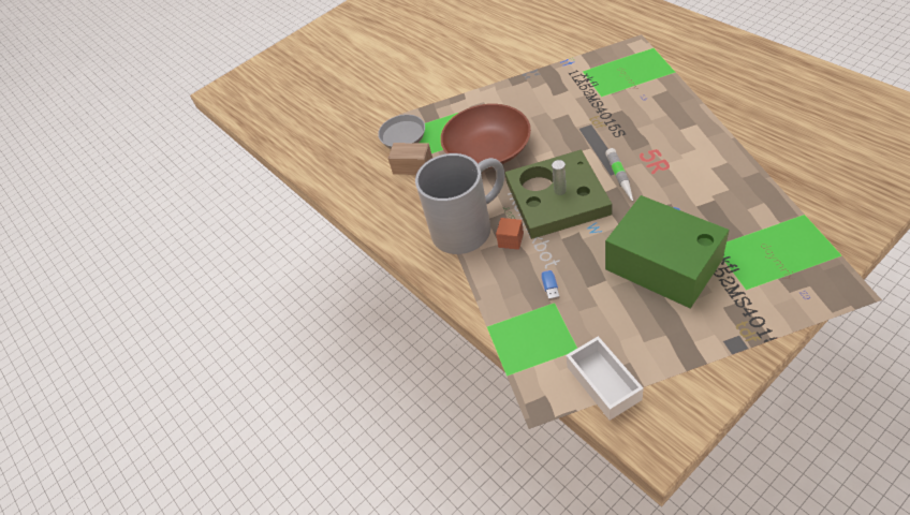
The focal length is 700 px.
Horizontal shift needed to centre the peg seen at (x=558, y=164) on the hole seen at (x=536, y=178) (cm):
3.6
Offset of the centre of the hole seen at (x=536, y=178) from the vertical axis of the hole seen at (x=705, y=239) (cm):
22.0
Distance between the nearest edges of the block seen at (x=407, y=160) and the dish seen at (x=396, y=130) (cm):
1.3
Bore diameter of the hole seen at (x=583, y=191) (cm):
1.6
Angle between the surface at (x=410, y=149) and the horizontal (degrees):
0
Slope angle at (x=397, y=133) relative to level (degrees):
0
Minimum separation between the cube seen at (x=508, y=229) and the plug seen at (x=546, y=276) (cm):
4.7
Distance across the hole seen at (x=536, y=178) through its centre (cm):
4.2
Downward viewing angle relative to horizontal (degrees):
50
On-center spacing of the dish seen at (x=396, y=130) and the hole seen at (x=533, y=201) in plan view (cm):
24.0
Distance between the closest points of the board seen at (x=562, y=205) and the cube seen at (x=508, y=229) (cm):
0.5
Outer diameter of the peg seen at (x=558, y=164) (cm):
1.4
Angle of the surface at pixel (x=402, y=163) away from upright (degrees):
2
